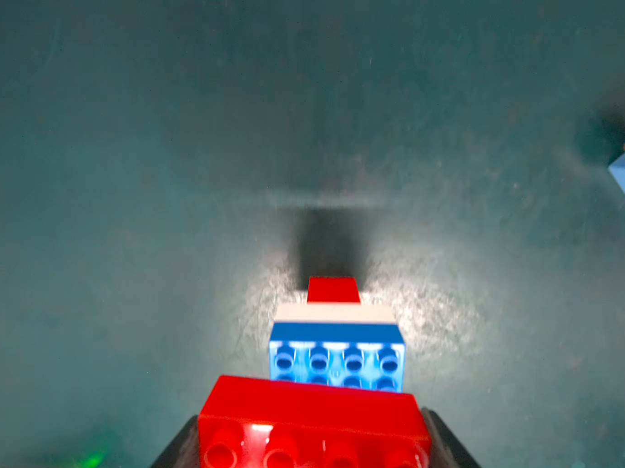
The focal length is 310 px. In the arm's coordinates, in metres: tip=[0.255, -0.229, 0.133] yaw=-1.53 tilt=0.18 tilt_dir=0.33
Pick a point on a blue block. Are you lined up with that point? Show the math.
Blue block: pixel (335, 348)
Where the gripper would land: (308, 438)
Gap right in the image ≈ 0.010 m
Gap up in the image ≈ 0.005 m
Image right, in the arm's axes = (cos(yaw), sin(yaw)) = (cos(-1.53), sin(-1.53)) = (0.041, -0.999)
Image up, in the arm's axes = (-sin(yaw), cos(yaw)) = (0.999, 0.041)
Move = gap right × image right + gap up × image up = 0.010 × (0.041, -0.999) + 0.005 × (0.999, 0.041) = (0.005, -0.010) m
New position = tip + move = (0.255, -0.229) + (0.005, -0.010) = (0.260, -0.239) m
Length of the move = √(0.005² + (-0.010)²) = 0.011 m
Lined up (within 0.02 m)? 0.011 < 0.02, so yes
